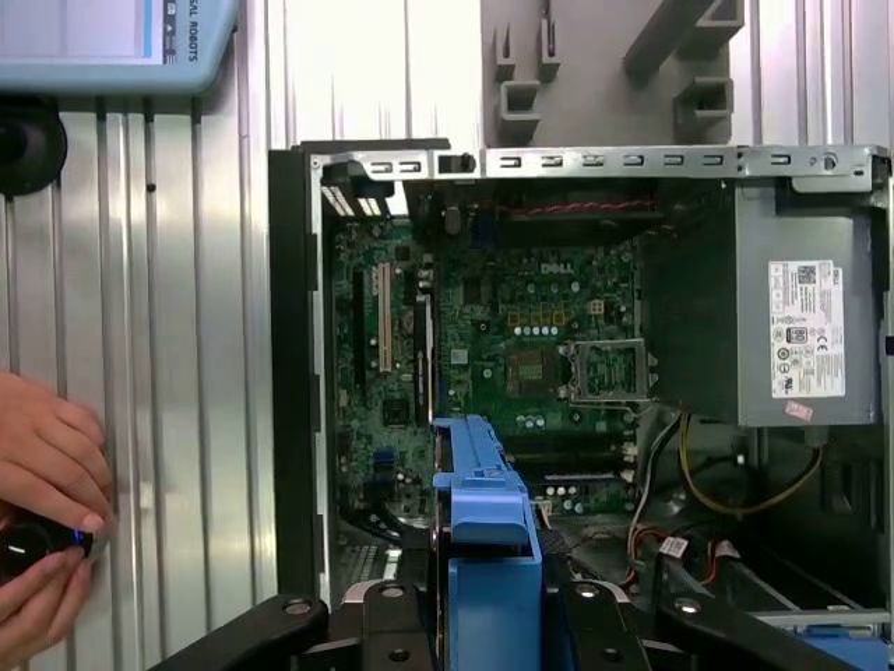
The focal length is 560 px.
Before I do anything, I need to know how wide the grey power supply box near 761,320 is. -> Roughly 6.0 inches.
Depth to the grey power supply box near 761,320, please. -> The depth is 12.3 inches.
